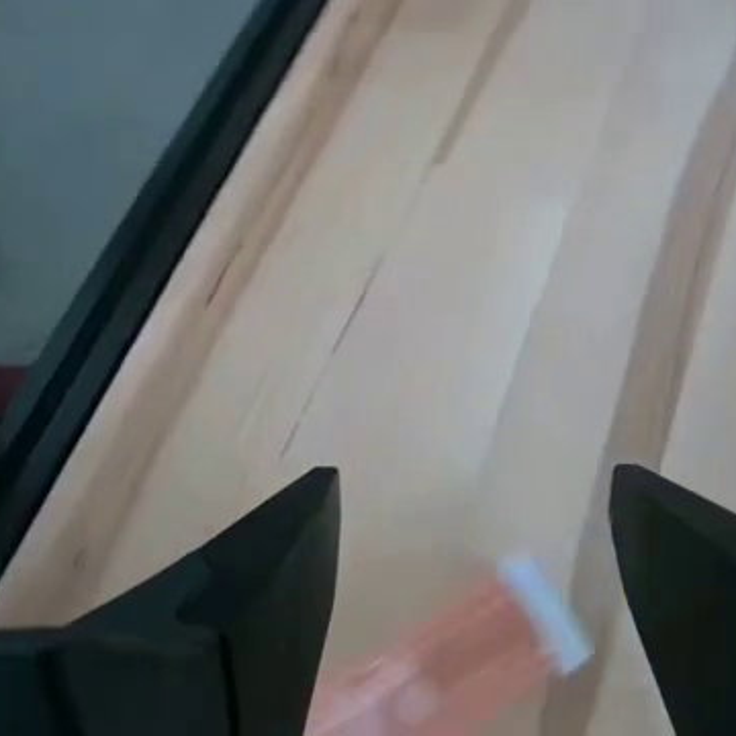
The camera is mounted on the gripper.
Prompt: how far sideways is the white cap at (542, 616) from the tool tip
Response: About 2.1 centimeters right.

Prompt: Tell me the up/down offset of the white cap at (542, 616) relative to the end effector's line of sight in the wrist image.
Response: Should be 5.4 centimeters down.

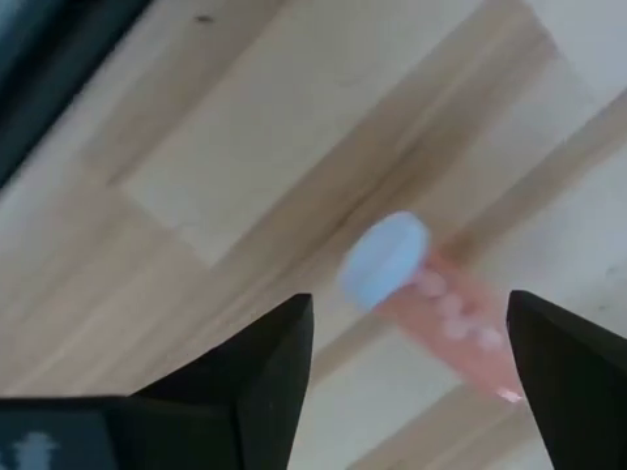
Prompt: how far sideways is the orange medicine bottle at (440, 307) from the tool tip
Response: About 1.4 centimeters right.

